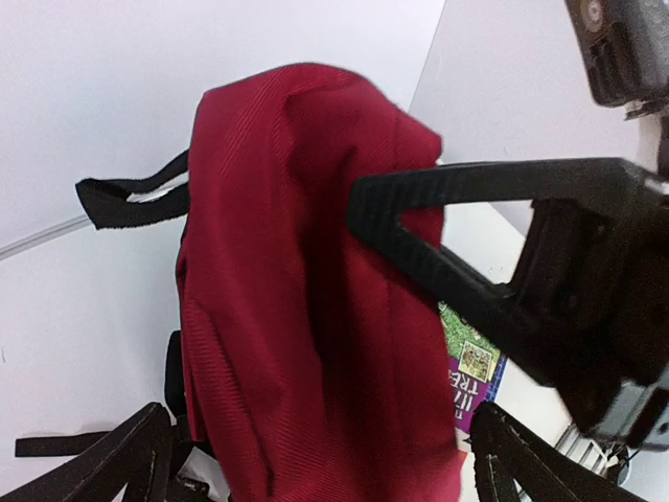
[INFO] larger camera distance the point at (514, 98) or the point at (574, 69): The point at (514, 98).
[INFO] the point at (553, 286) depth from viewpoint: 81 millimeters.
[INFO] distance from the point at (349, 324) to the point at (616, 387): 76 millimeters.
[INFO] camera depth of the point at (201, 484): 315 millimeters.
